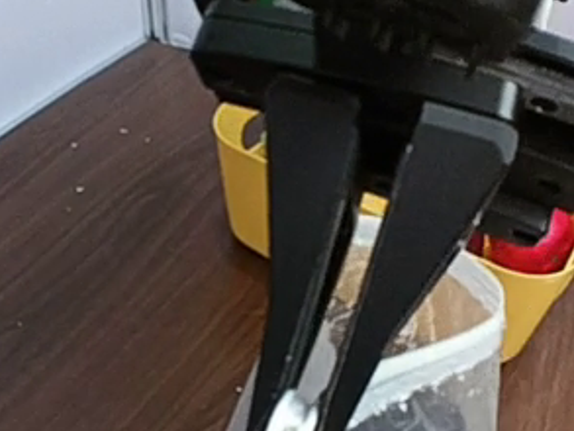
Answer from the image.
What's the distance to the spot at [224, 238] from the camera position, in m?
Close to 0.594 m.

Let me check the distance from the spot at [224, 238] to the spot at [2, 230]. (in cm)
It comes to 21.6 cm.

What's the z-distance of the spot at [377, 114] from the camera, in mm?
The depth is 139 mm.

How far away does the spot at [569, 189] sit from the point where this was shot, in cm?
Depth: 16.1 cm.

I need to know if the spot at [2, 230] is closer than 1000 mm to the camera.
Yes.

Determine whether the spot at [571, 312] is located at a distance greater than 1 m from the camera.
No.

